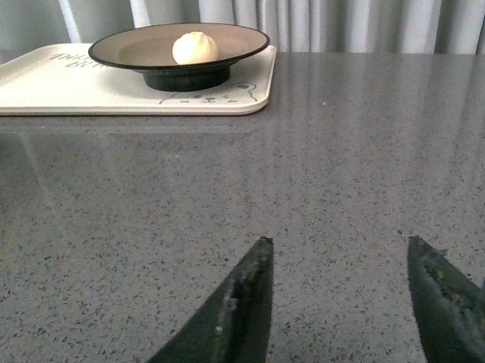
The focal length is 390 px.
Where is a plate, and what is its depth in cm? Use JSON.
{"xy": [140, 49], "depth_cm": 52.8}
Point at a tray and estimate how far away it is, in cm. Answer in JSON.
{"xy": [54, 79], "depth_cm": 52.1}
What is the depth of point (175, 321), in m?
0.20
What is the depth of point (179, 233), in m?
0.26
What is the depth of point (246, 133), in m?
0.39
